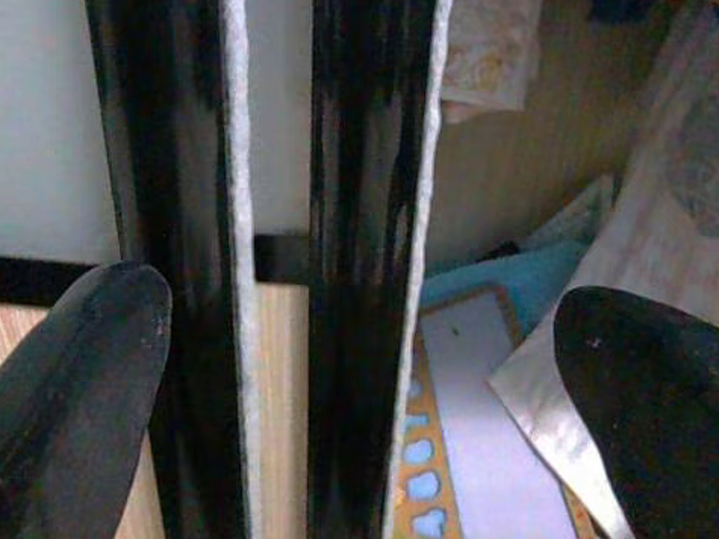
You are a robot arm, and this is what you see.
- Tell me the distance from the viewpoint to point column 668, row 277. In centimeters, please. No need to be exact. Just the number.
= 54
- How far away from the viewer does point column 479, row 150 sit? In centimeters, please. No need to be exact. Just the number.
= 70
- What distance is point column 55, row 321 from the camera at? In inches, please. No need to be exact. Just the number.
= 3
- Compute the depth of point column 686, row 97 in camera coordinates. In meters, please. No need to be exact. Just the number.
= 0.55
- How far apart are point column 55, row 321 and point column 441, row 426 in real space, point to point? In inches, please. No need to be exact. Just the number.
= 24
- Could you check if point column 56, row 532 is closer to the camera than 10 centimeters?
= yes
